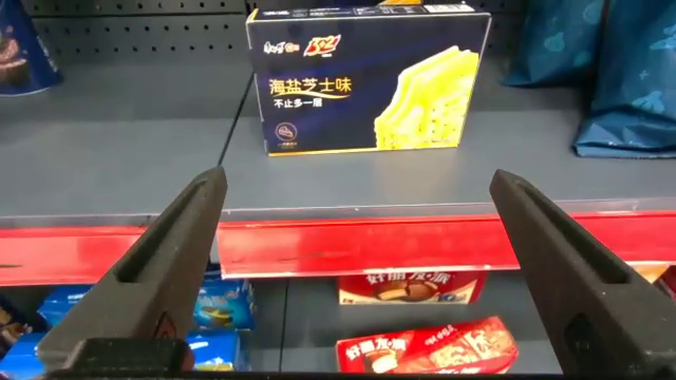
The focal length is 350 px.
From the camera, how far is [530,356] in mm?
569

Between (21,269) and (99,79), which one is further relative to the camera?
(99,79)

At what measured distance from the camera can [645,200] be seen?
24.4cm

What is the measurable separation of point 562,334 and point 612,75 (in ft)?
1.018

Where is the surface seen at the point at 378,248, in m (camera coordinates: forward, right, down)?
(0.246, 0.030, 0.042)

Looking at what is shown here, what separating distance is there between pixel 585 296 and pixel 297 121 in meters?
0.230

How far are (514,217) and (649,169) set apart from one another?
0.254 meters

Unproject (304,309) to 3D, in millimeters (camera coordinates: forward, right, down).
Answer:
(622, -56, 216)

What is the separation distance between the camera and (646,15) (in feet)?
0.897

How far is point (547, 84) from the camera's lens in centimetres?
38.0

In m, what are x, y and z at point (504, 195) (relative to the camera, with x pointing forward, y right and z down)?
(0.115, 0.056, 0.002)

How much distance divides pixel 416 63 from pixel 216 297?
18.52 inches

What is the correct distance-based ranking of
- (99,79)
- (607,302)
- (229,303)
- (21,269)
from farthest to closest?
(229,303)
(99,79)
(21,269)
(607,302)

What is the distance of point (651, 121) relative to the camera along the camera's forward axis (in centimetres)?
27.1

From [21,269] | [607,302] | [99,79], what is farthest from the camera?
[99,79]

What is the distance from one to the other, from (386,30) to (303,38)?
56 millimetres

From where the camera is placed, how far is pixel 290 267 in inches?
9.72

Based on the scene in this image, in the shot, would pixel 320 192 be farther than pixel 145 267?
Yes

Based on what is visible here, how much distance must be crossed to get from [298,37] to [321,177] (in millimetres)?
102

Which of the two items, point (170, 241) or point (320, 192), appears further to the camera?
point (320, 192)

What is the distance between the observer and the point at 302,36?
233 mm

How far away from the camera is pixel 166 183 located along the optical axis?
0.270 m

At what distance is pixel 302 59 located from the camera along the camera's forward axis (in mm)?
242
